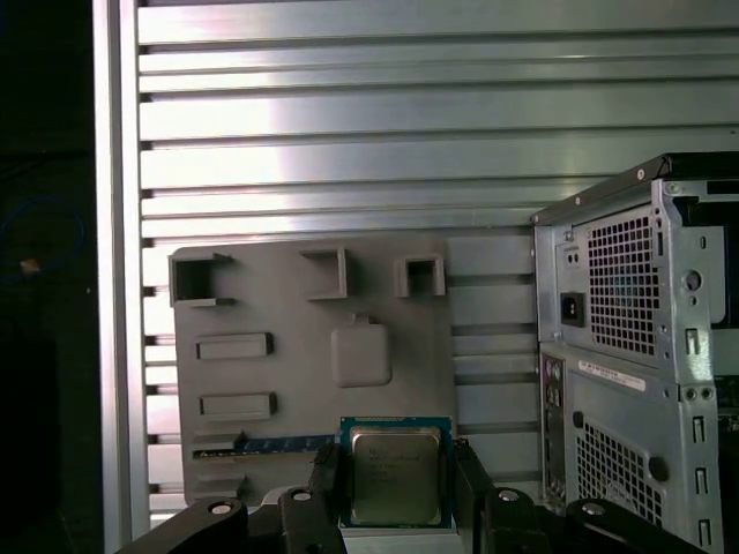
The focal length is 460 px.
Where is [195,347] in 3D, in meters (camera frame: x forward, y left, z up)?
(0.348, 0.133, -0.050)

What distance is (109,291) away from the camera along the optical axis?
367 mm

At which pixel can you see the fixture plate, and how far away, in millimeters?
(382, 300), 361 millimeters

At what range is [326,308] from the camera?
0.360 m

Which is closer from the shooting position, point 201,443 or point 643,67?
point 201,443

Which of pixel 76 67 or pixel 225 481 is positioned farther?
pixel 76 67

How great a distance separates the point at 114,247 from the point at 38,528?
1247 millimetres

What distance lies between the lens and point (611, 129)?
0.371 meters

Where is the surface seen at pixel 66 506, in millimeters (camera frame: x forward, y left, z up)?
(1186, 798, -588)

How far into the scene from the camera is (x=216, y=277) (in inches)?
14.25

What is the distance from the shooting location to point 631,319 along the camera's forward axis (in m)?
0.253

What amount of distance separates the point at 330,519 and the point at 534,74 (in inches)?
14.95

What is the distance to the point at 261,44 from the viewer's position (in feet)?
1.220

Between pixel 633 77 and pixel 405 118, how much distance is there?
0.191m

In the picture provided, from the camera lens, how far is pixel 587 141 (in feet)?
1.215

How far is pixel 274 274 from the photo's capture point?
36.1 cm

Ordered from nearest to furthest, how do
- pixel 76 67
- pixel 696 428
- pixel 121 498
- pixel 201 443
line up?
pixel 696 428 → pixel 201 443 → pixel 121 498 → pixel 76 67

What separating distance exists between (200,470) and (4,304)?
1.184m

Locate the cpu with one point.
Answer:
[396, 471]

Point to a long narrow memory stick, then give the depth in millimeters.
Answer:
(276, 444), 345 millimeters
